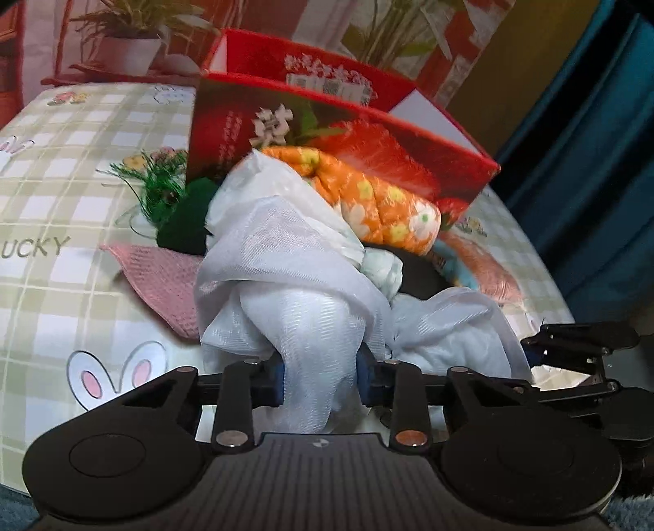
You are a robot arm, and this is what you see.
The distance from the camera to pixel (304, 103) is 19.5 cm.
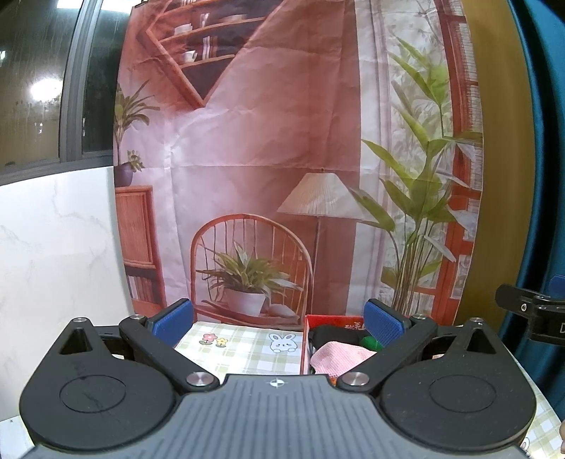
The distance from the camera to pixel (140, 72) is 71.9 cm.
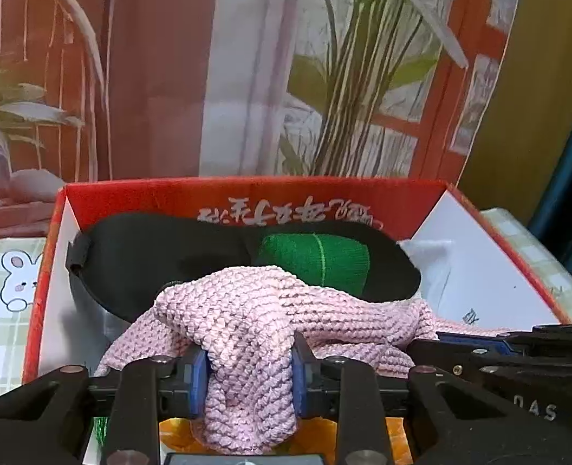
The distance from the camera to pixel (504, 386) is 13.3 cm.
